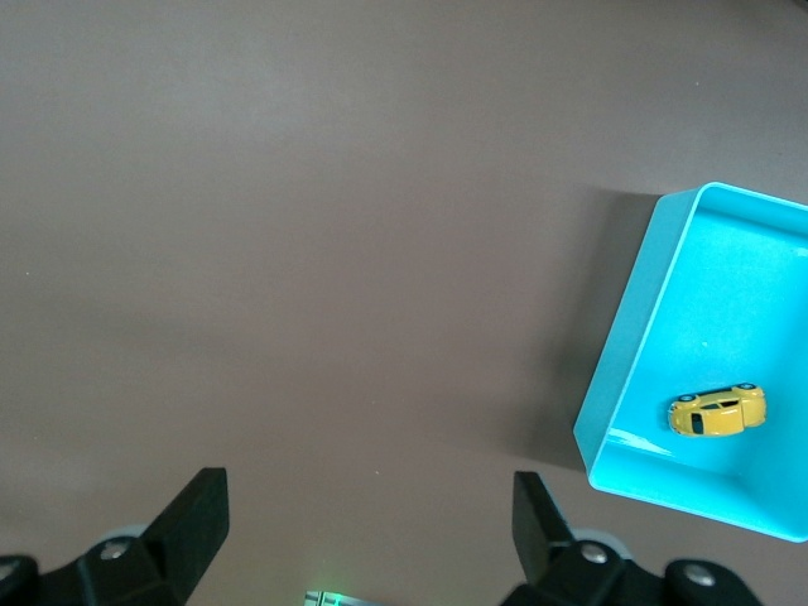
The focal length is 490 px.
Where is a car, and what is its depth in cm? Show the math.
Pixel: (718, 413)
Endpoints: (671, 423), (765, 404)
Span in pixels = sqrt((765 - 671)**2 + (423 - 404)**2) = 96 px
Physical span ~ 10.5 cm
Depth = focal length * physical span / span in pixels = 490 * 10.5 / 96 = 53.6 cm
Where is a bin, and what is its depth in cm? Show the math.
Pixel: (630, 366)
Endpoints: (683, 511), (767, 196)
Span in pixels = sqrt((767 - 683)**2 + (511 - 196)**2) = 326 px
Physical span ~ 32.1 cm
Depth = focal length * physical span / span in pixels = 490 * 32.1 / 326 = 48.2 cm
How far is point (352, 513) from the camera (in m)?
0.640
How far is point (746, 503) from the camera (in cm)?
54.9
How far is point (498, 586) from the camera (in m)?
0.651
